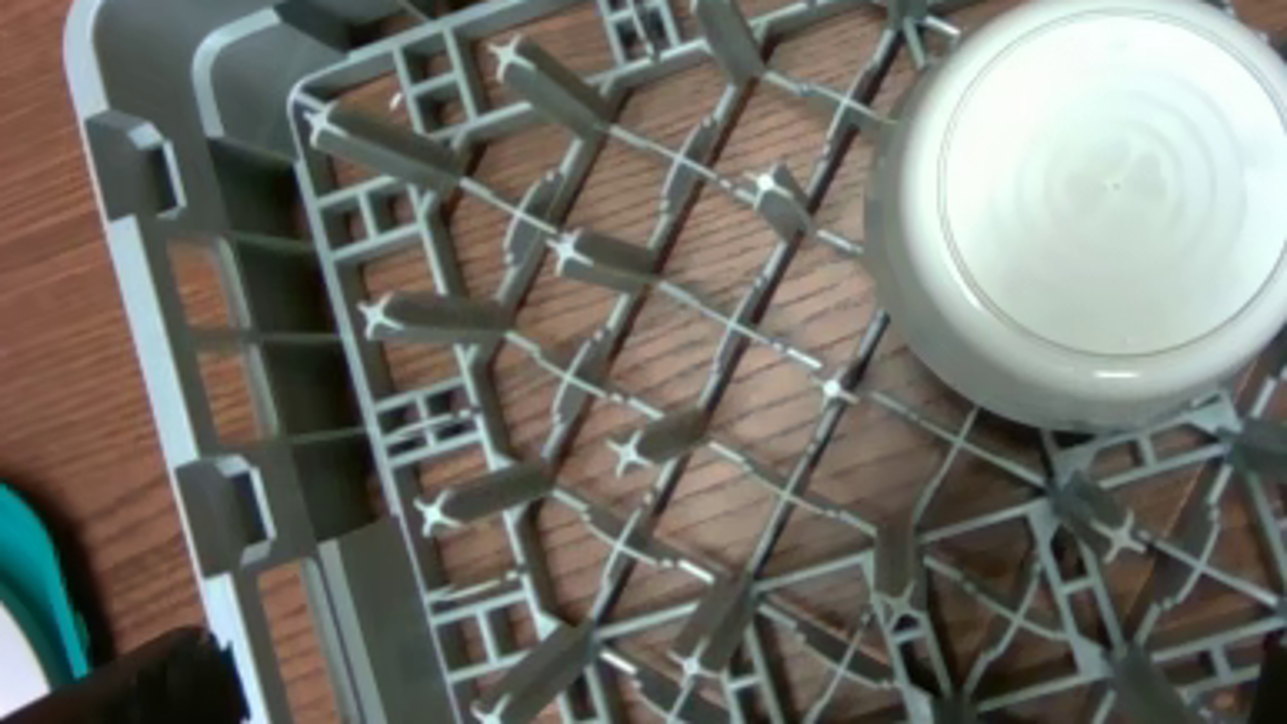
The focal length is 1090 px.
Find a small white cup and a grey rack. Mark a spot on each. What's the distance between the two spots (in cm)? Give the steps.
Small white cup: at (1098, 215), depth ≈ 25.2 cm
Grey rack: at (911, 662), depth ≈ 33.4 cm
Difference across the image ≈ 13.6 cm
Depth difference = 33.4 - 25.2 = 8.2 cm
Distance = sqrt(difference across the image^2 + depth difference^2) = sqrt(13.6^2 + 8.2^2) = 15.9 cm
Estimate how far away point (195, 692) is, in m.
0.09
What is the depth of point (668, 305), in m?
0.36
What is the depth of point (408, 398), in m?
0.36
